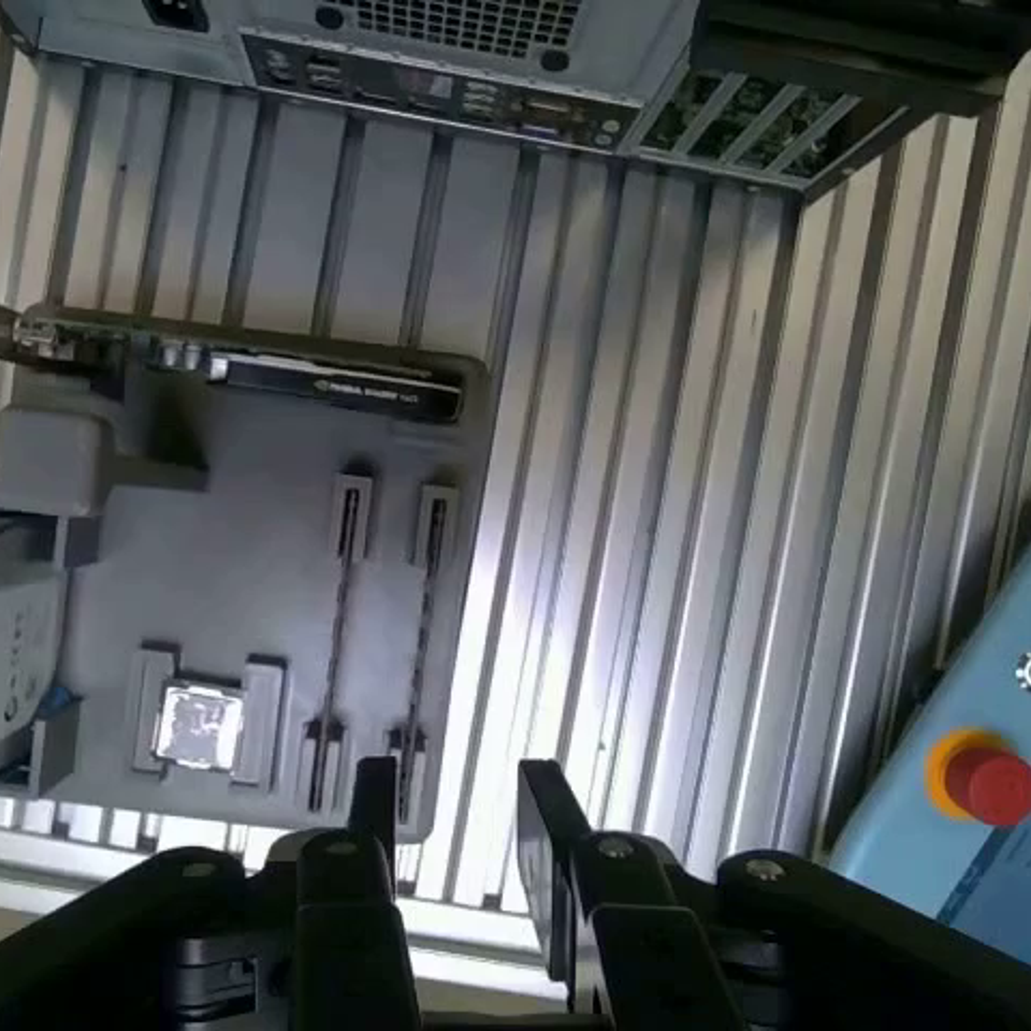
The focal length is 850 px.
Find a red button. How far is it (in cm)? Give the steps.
Pixel: (989, 782)
Edges: (974, 817), (1007, 752)
Size in pixels = √((1007 − 974)² + (817 − 752)²) = 73 px
Real size ≈ 2.8 cm
Distance from the camera = focal length × real size / size in pixels = 850 × 2.8 / 73 = 32.6 cm
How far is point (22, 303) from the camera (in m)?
0.37
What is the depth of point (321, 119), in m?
0.37
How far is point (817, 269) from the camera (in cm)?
37.5
